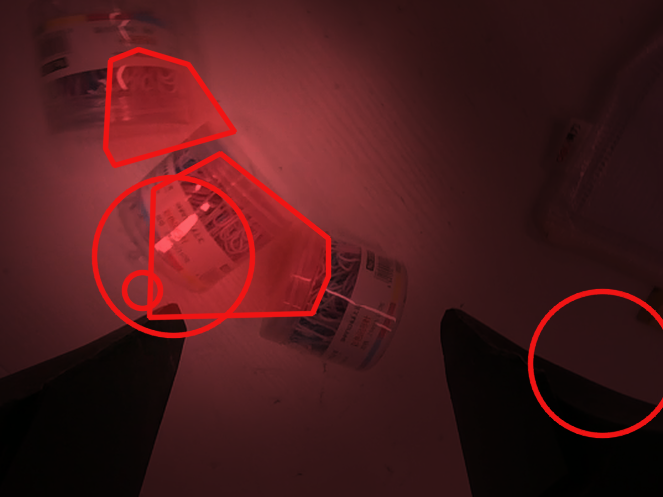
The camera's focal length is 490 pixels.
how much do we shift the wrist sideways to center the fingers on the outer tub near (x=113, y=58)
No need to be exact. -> left: 8 cm
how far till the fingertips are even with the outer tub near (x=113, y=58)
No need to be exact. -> 9 cm
